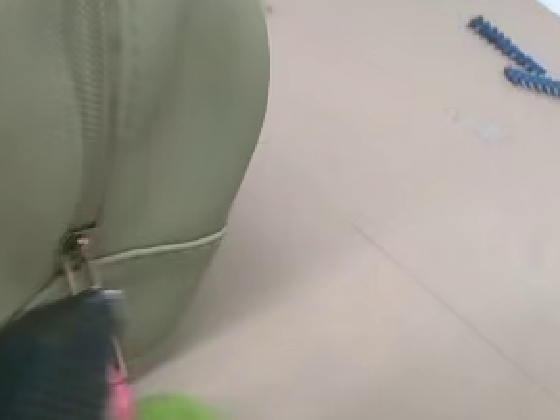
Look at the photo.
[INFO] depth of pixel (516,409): 29.9 cm
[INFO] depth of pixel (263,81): 20.6 cm
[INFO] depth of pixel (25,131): 14.8 cm
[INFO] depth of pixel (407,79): 46.7 cm
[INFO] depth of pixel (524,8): 63.4 cm
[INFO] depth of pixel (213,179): 21.1 cm
